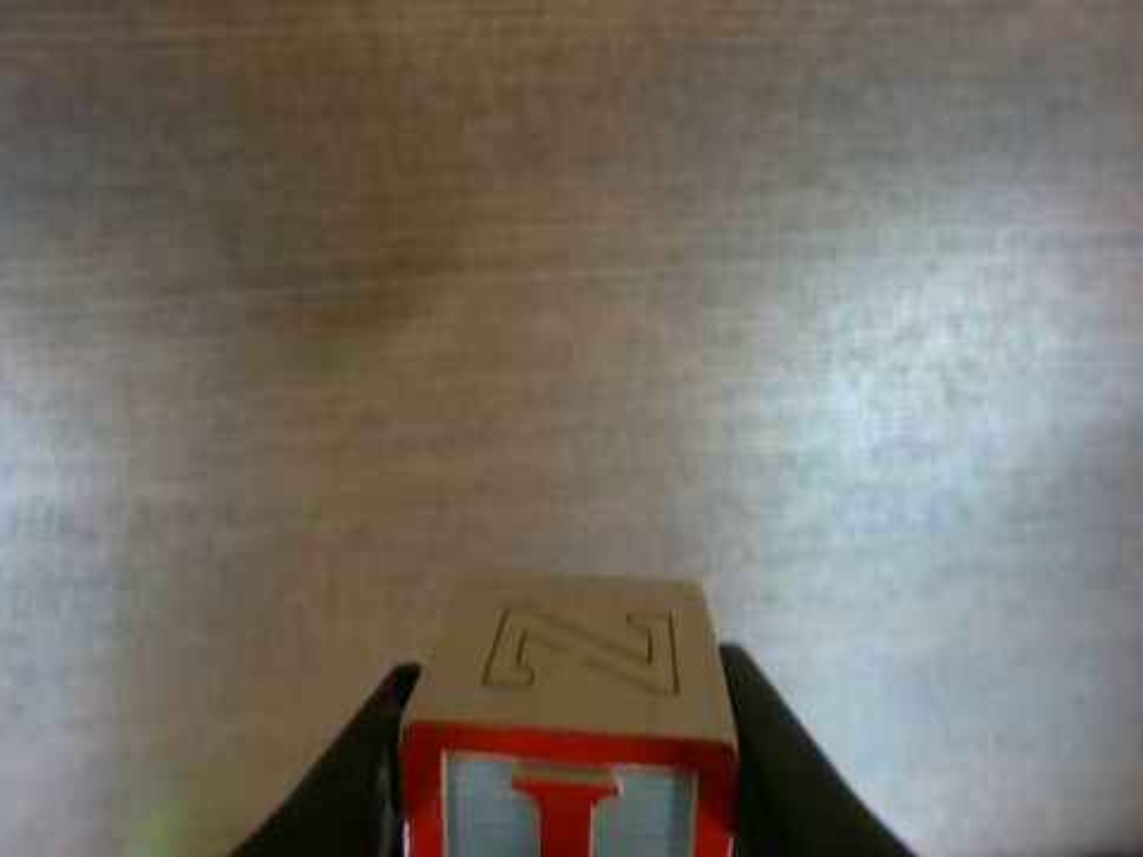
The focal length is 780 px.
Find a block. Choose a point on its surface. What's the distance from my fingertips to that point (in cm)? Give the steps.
Where the fingertips would meet: at (543, 704), depth ≈ 9.5 cm
Block: at (567, 724), depth ≈ 6.7 cm
Ahead = object depth − fingertip depth = 6.7 − 9.5 = -2.8 cm
Right of the fingertips ≈ 0.2 cm
Down from the fingertips ≈ -0.8 cm
Distance = √(ahead² + right² + down²) = √((-2.8)² + 0.2² + (-0.8)²) = 2.9 cm
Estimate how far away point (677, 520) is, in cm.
15.0
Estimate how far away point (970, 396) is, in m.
0.14
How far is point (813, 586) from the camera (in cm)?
16.7
